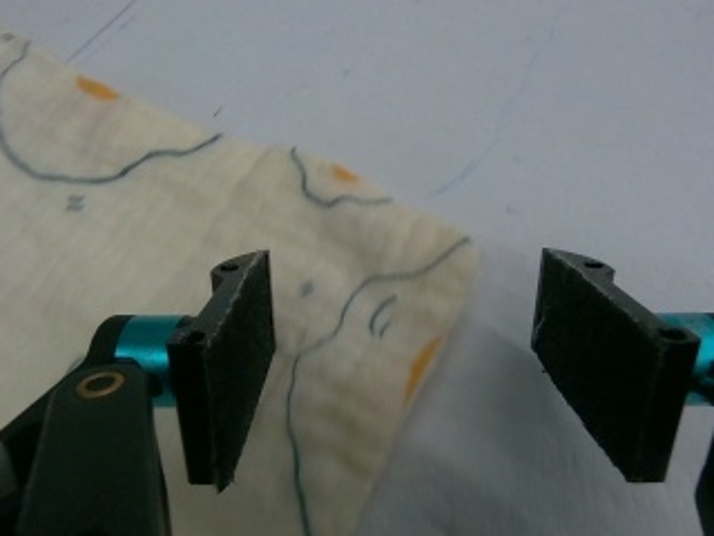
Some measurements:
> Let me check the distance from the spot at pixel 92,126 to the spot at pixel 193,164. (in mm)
About 37 mm apart.
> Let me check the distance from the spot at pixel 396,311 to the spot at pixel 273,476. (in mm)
About 44 mm apart.
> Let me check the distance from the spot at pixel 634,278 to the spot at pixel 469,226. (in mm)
About 40 mm apart.
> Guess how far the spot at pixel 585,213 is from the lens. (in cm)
About 12.0 cm.
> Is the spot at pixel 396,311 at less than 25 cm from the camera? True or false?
true
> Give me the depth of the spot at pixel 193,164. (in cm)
That's 13.5 cm.
